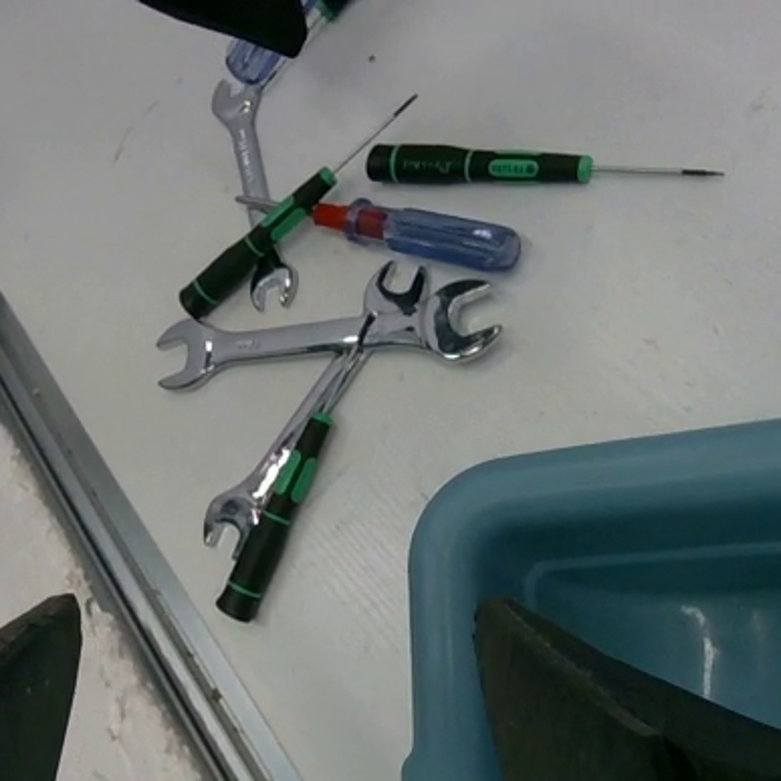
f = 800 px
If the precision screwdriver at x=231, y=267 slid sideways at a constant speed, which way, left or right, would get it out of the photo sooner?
Left.
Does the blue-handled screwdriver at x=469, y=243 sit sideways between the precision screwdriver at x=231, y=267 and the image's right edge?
Yes.
